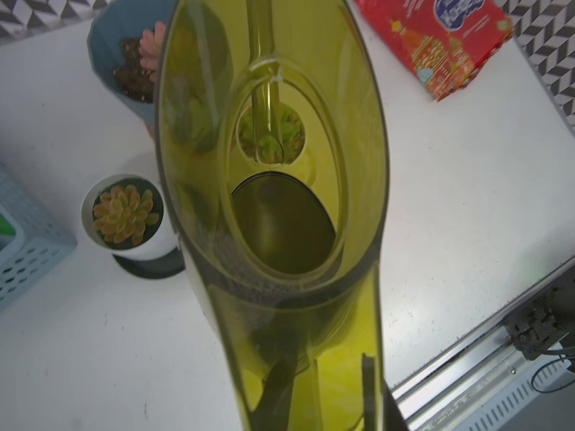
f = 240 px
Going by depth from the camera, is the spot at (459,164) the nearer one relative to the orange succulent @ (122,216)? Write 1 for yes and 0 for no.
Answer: 0
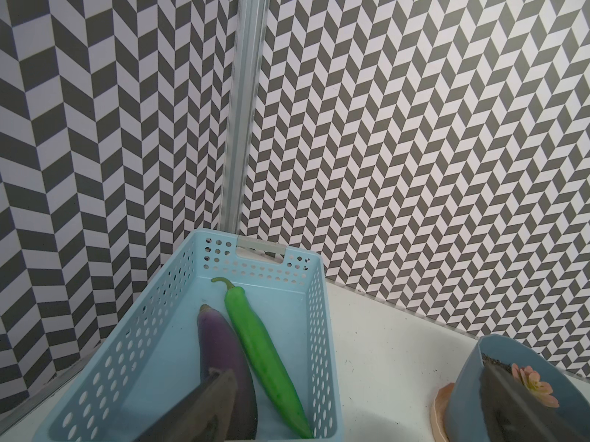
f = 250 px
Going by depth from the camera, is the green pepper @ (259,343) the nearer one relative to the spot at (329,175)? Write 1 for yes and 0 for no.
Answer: 1
